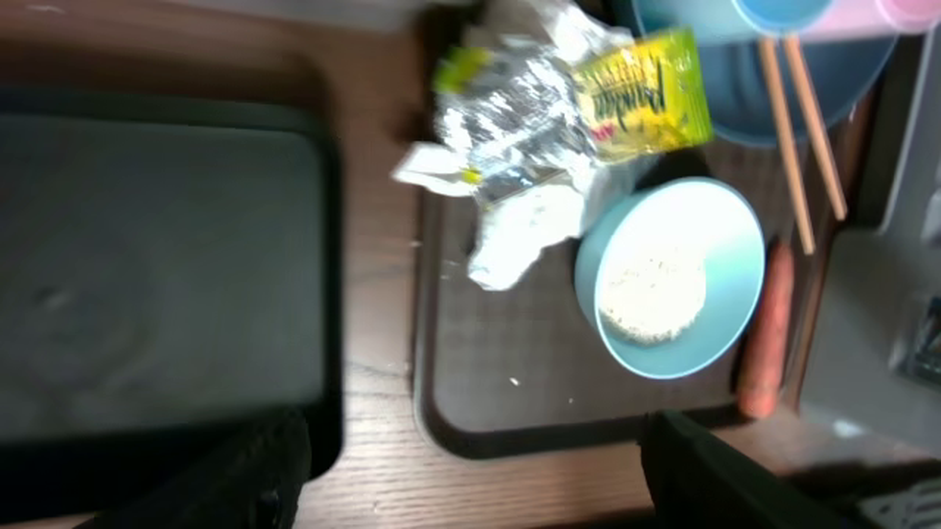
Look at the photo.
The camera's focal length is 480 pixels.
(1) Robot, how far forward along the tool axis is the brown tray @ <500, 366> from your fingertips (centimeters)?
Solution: around 17.7 centimeters
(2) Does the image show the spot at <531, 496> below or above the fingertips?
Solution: below
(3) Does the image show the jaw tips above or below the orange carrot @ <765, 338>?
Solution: below
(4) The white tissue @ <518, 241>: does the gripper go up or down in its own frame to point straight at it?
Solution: down
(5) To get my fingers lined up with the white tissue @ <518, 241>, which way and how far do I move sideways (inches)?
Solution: 1.0 inches right
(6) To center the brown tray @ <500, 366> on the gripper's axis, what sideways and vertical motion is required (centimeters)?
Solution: 1.7 centimeters right, 12.2 centimeters down
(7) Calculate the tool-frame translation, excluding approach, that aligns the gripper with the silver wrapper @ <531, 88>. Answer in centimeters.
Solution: 2.8 centimeters right, 4.7 centimeters up
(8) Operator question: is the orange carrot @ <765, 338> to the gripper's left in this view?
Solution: nope
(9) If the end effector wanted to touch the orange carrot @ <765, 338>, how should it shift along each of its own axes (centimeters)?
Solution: 21.6 centimeters right, 13.1 centimeters down, 22.1 centimeters forward
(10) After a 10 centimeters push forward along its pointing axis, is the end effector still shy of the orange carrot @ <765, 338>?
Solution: yep
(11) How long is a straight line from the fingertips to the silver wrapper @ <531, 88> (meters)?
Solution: around 0.184 meters
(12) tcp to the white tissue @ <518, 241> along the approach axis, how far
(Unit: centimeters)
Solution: around 18.1 centimeters
